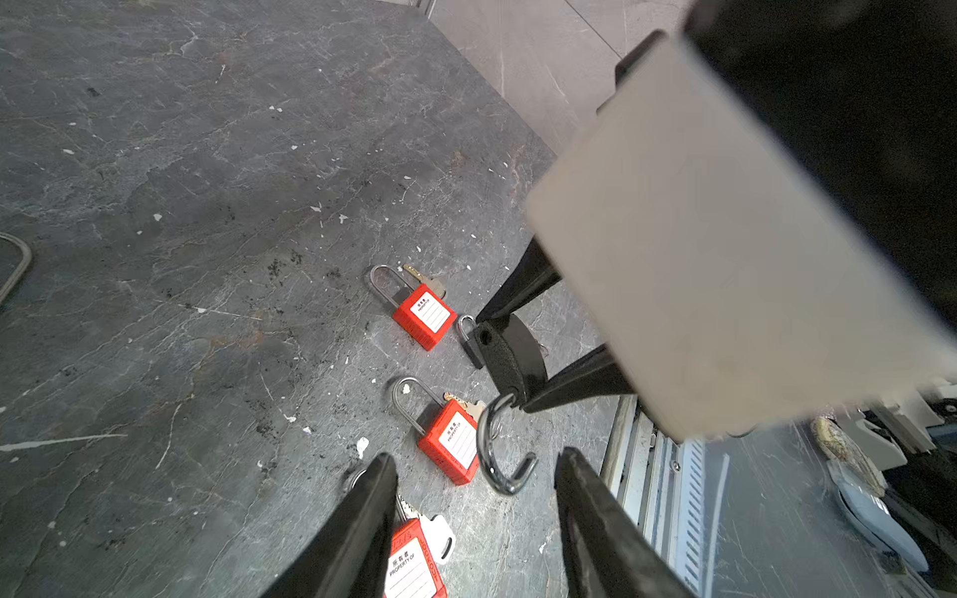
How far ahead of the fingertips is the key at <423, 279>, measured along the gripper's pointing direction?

approx. 24.8 centimetres

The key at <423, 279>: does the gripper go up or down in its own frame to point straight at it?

down

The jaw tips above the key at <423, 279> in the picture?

no

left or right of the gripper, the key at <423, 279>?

left

